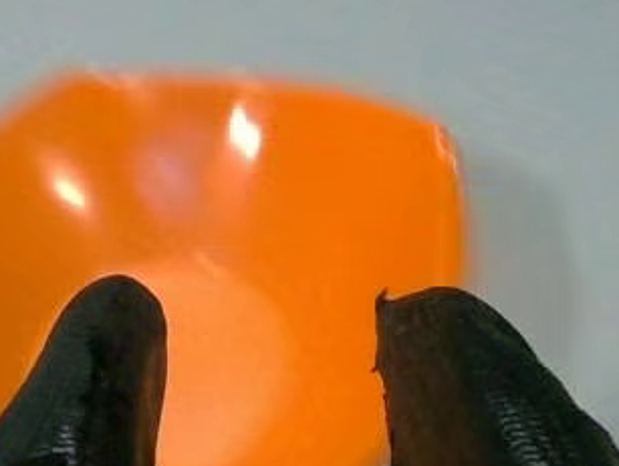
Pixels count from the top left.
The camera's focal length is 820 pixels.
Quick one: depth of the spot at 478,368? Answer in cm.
7.7 centimetres
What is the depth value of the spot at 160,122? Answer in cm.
31.0 centimetres
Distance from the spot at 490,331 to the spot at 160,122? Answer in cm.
24.5 centimetres
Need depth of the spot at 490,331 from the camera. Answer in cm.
8.3 centimetres
